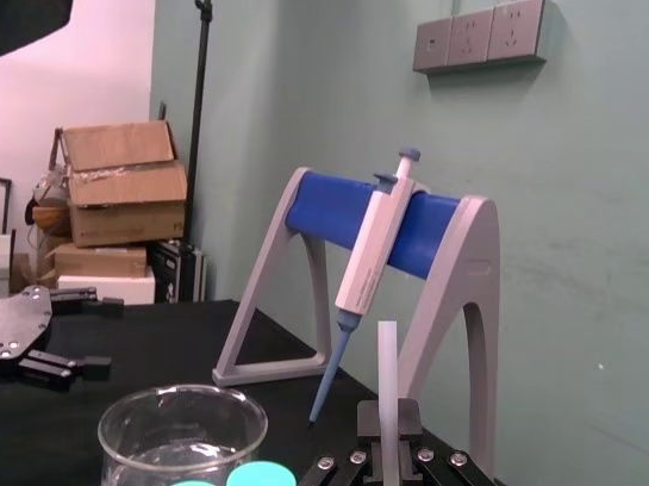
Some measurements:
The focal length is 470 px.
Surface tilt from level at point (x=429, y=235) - 76 deg
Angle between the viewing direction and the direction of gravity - 81 deg
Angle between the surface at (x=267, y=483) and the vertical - 89 deg
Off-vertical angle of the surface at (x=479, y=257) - 0 deg
